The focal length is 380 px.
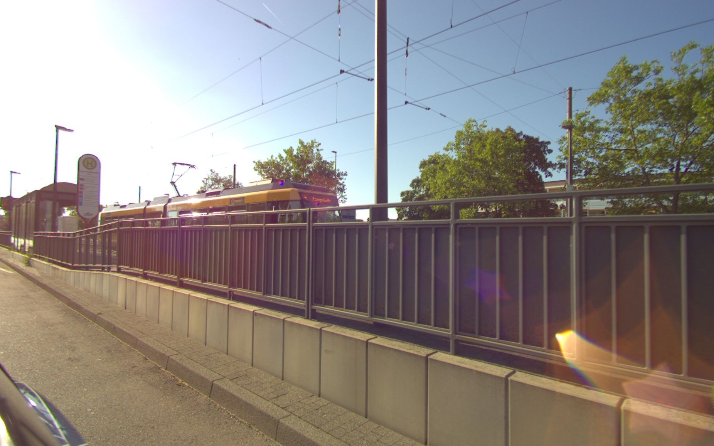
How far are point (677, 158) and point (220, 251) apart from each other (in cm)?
2802

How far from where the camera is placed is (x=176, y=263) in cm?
525

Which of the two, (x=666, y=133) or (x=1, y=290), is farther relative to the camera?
(x=666, y=133)

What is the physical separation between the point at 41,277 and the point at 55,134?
5.40m

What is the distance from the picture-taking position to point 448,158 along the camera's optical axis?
3128cm

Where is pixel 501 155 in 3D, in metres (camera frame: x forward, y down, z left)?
(28.44, -4.80, -10.67)

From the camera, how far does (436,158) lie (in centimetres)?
3089

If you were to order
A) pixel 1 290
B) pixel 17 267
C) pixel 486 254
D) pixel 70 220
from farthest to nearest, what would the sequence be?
pixel 17 267 > pixel 70 220 > pixel 1 290 > pixel 486 254

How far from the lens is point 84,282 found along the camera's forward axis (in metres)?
8.40

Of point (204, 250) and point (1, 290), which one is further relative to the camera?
point (1, 290)

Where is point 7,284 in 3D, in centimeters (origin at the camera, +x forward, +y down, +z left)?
(1066, 166, 973)

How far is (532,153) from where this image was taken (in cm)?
3534

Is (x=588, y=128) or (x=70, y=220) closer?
(x=70, y=220)

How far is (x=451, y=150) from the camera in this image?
31.4 metres

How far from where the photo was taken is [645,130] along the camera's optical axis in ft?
78.1

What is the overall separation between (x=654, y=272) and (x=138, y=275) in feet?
23.9

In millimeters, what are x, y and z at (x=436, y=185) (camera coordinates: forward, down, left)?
(34952, -3304, -7245)

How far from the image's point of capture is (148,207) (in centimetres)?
2437

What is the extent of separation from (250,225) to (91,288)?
5.82 m

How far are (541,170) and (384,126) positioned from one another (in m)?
36.8

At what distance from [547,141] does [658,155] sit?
583 inches

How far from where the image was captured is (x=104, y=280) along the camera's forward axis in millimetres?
7281

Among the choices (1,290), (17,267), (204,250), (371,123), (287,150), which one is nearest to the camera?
(371,123)
